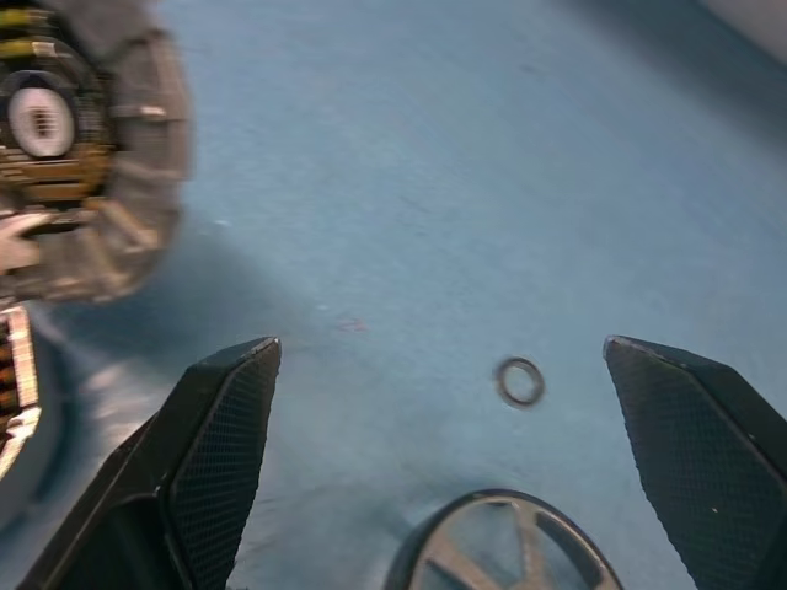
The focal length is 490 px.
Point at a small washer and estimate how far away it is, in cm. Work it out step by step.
Location: (519, 380)
Edge pixels: (502, 360), (534, 403)
Size in the image = sqrt((534 - 502)^2 + (403 - 360)^2) = 54 px
Actual size ≈ 2.5 cm
Depth = focal length * actual size / size in the image = 490 * 2.5 / 54 = 22.7 cm
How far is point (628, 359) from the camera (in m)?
0.097
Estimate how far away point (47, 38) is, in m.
0.117
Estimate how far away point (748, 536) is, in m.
0.065
